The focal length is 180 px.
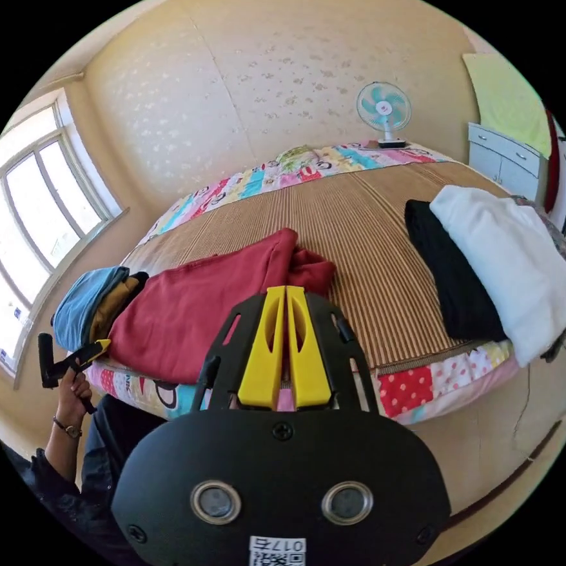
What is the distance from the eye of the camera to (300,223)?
26.97 inches

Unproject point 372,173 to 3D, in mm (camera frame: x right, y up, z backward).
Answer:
(513, 632, -865)

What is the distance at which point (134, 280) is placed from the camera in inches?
26.61

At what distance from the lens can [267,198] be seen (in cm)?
100.4

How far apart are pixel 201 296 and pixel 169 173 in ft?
7.57

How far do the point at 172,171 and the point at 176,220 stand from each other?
3.438 ft

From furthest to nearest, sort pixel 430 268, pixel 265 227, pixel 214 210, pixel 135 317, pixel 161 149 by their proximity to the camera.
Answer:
pixel 161 149
pixel 214 210
pixel 265 227
pixel 135 317
pixel 430 268

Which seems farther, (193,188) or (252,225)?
(193,188)

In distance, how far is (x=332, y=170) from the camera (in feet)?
3.48

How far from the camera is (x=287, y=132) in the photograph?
5.031 feet

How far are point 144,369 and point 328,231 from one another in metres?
0.70

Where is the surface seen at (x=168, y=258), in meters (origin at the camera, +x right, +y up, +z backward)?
(-0.644, 0.146, -0.902)

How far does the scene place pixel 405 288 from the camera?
35.6 centimetres

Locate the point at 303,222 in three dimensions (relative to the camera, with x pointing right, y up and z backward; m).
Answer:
(0.079, 0.237, -0.684)

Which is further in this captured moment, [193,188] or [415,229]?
[193,188]

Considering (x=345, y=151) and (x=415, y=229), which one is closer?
(x=415, y=229)

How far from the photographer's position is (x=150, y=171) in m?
1.74

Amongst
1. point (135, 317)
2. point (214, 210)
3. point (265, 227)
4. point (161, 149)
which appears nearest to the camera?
point (135, 317)

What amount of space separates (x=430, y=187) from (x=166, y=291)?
1.17m

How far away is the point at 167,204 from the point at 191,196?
1.744ft

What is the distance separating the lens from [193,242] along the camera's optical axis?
907mm

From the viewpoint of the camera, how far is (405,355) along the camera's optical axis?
263 mm

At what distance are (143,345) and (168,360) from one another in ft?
0.42
